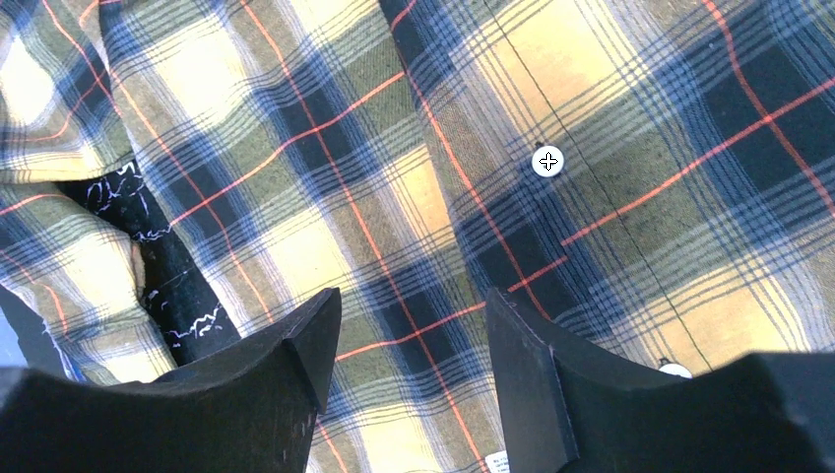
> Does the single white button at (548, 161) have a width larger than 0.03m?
No.
